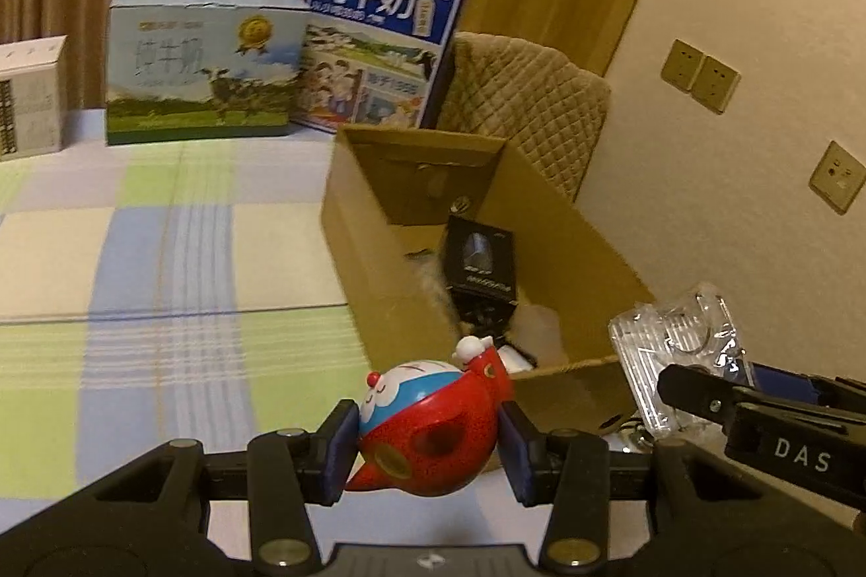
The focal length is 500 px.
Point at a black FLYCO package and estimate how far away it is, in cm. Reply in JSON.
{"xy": [477, 252], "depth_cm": 51.6}
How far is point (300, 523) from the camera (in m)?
0.068
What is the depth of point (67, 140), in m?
0.533
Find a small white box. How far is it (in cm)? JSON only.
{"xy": [26, 115], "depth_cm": 44.4}
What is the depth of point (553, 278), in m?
0.512
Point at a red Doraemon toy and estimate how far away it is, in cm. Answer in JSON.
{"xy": [429, 419], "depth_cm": 13.1}
